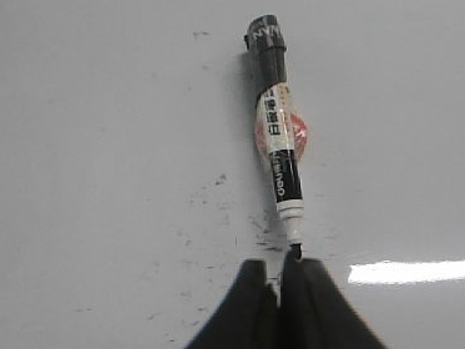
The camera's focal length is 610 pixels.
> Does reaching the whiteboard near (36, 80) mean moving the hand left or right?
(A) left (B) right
(A) left
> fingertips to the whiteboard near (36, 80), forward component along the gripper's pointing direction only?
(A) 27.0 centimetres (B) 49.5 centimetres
(A) 27.0 centimetres
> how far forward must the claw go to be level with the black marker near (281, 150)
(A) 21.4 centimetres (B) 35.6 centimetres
(A) 21.4 centimetres
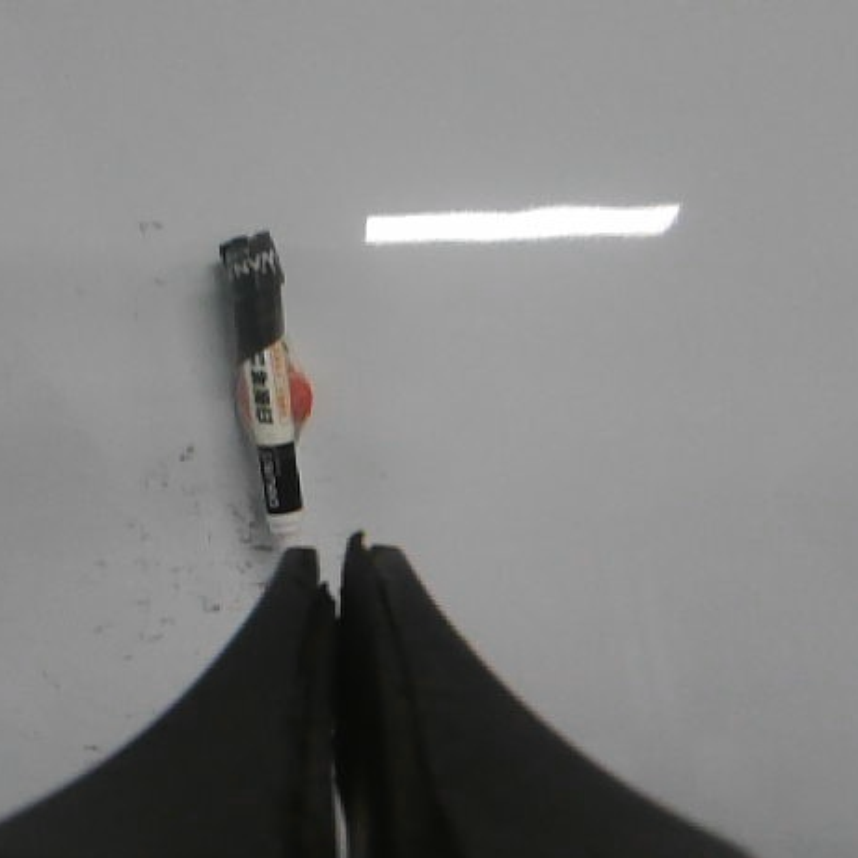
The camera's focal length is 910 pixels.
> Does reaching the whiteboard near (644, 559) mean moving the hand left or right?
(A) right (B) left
(A) right
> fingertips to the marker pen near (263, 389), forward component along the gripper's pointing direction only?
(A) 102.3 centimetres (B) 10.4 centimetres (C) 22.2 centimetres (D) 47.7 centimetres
(C) 22.2 centimetres
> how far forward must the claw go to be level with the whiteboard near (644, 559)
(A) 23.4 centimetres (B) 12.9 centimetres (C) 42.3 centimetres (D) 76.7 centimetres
(A) 23.4 centimetres
